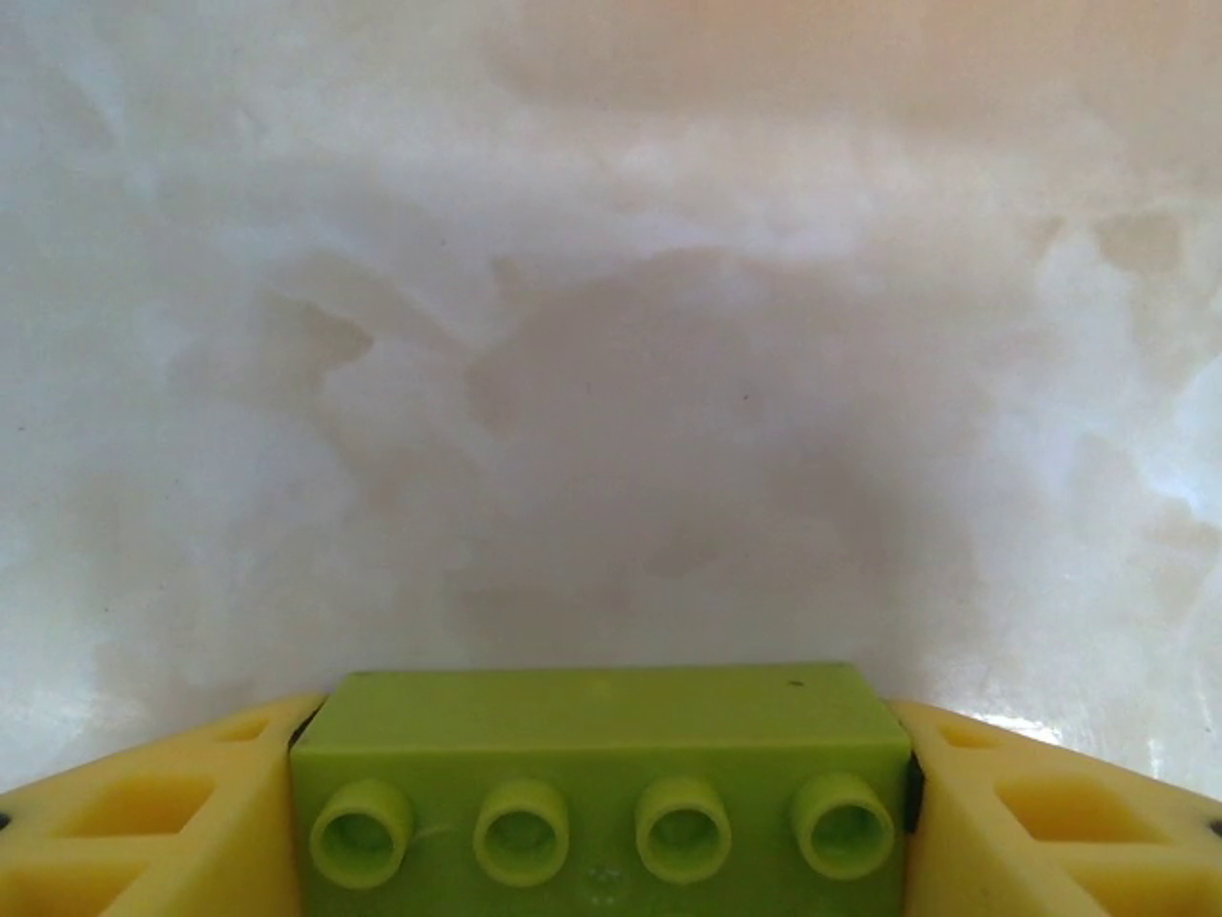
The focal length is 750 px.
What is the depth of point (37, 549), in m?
0.091
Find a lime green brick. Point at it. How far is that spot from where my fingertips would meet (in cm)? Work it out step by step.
Where the fingertips would meet: pixel (604, 739), depth ≈ 9.4 cm
Lime green brick: pixel (621, 791), depth ≈ 7.4 cm
Forward = object depth − fingertip depth = 7.4 − 9.4 = -2.0 cm
Right of the fingertips ≈ 0.1 cm
Down from the fingertips ≈ -0.2 cm
Total distance = √(forward² + right² + down²) = √((-2.0)² + 0.1² + (-0.2)²) = 2.0 cm
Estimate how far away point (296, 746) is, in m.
0.077
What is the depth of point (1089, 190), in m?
0.085
